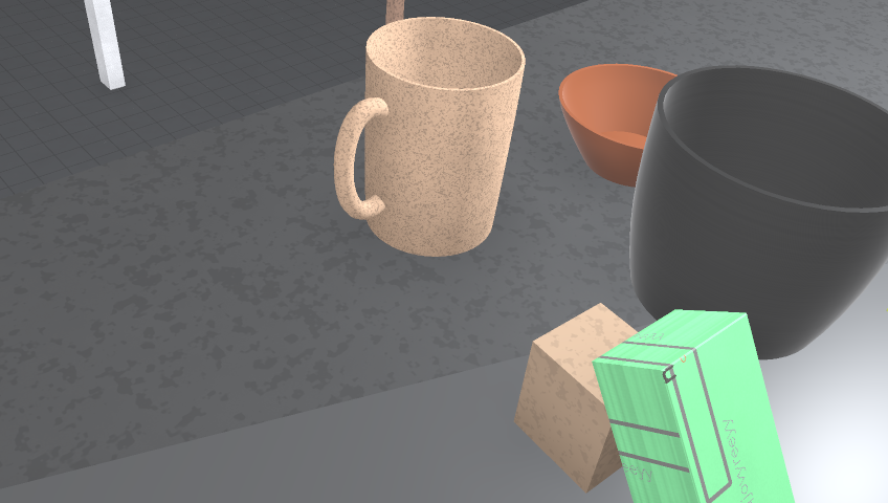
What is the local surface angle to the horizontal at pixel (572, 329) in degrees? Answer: 0 deg
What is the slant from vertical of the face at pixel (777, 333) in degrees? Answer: 12 deg
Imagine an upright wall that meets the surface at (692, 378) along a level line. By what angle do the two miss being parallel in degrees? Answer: 37 deg
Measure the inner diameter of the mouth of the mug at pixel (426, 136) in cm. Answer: 7.7 cm
